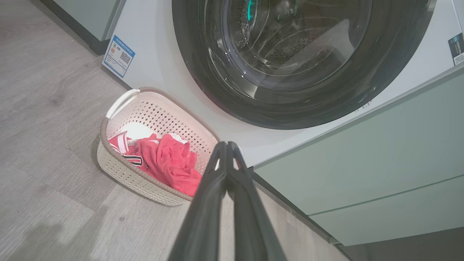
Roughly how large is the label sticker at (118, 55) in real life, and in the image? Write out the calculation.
Actual span ≈ 7.6 cm
Endpoints: (108, 50), (130, 62)
Span in the image = sqrt((130 - 108)^2 + (62 - 50)^2) = 25 px
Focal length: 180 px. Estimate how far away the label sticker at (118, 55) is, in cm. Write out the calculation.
Depth = focal length * actual span / span in the image = 180 * 7.6 / 25 = 54.7 cm
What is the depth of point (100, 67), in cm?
57.7
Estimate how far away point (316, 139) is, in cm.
59.2
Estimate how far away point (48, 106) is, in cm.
42.5
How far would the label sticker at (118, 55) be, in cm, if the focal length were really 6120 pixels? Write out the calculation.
Depth = focal length * actual span / span in the image = 6120 * 7.6 / 25 = 1860.5 cm
